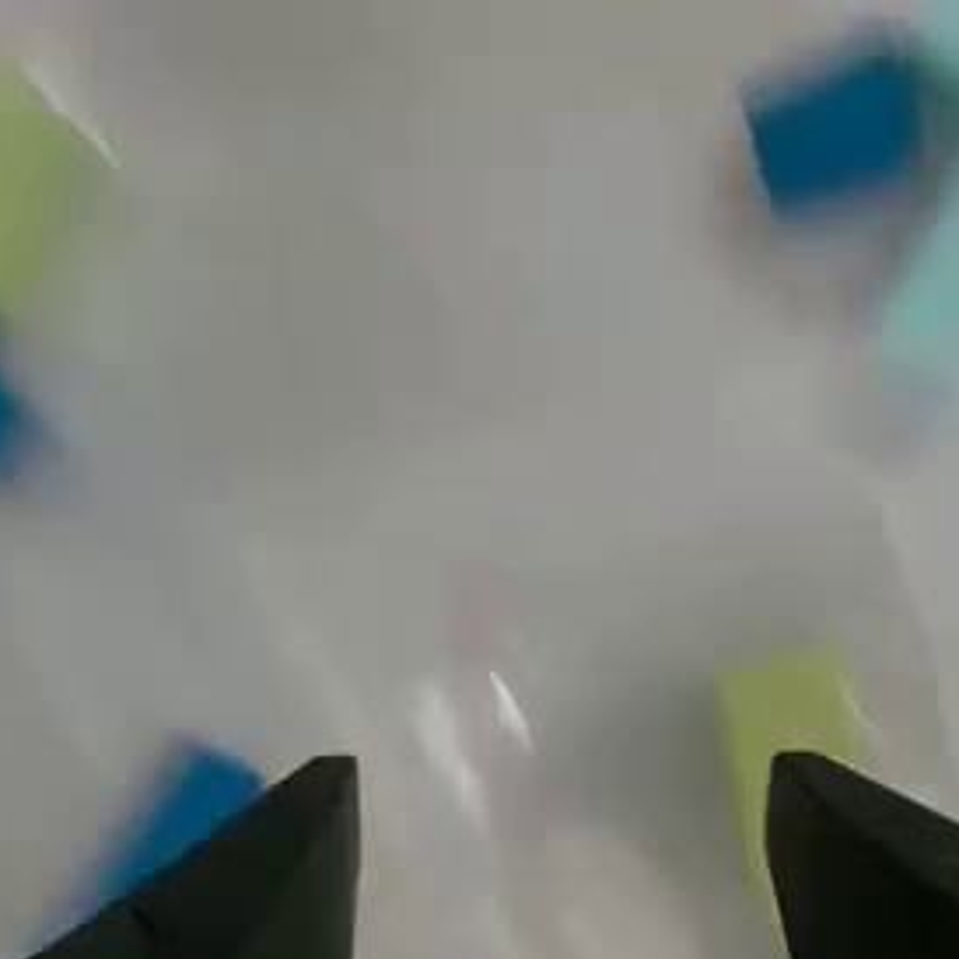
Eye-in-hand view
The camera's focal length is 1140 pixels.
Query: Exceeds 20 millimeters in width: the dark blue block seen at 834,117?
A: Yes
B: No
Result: A
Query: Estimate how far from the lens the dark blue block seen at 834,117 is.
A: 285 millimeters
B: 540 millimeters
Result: A
